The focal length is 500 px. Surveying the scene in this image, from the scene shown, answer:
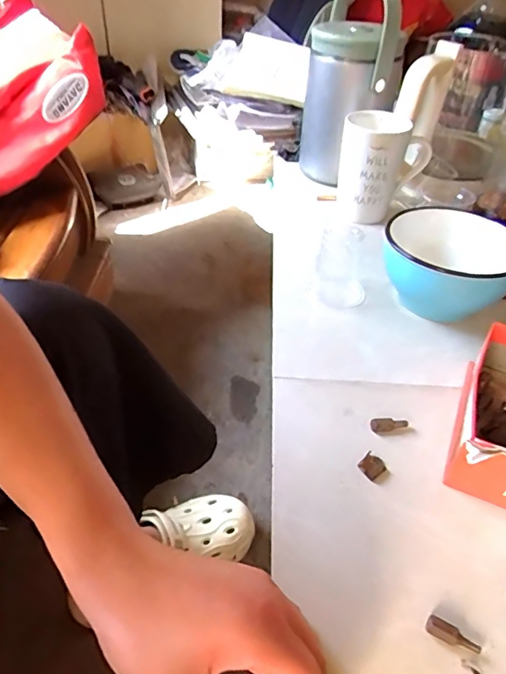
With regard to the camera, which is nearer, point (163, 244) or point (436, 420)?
point (436, 420)

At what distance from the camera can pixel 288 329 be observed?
0.575 metres

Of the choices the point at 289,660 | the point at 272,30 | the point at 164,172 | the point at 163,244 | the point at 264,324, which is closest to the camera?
the point at 289,660

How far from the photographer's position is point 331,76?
2.210 ft

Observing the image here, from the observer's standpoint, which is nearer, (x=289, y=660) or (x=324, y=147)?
(x=289, y=660)

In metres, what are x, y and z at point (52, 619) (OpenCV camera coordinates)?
(-0.292, 0.411, 0.726)

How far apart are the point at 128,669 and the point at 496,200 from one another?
2.093 ft

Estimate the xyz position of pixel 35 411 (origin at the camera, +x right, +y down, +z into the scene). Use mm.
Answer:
(-127, 44, 292)

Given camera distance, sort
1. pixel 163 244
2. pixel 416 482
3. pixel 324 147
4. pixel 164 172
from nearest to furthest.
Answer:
pixel 416 482
pixel 324 147
pixel 163 244
pixel 164 172

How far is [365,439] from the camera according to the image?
393 mm

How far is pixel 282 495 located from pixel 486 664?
15.0cm

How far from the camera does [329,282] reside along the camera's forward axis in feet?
1.834

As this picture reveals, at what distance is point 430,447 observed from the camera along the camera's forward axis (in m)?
0.397

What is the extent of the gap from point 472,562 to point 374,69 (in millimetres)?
595

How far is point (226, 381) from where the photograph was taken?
104.4 cm

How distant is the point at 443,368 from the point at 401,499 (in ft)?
0.494

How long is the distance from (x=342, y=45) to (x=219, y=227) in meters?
0.882

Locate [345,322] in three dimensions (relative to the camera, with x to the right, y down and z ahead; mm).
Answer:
(97, -16, 524)

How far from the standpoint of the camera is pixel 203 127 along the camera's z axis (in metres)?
1.517

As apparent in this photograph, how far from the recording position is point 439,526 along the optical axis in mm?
339

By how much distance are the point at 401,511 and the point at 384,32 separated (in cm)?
59.5

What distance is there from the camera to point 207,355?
1.098 meters

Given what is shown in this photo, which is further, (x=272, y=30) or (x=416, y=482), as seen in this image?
(x=272, y=30)
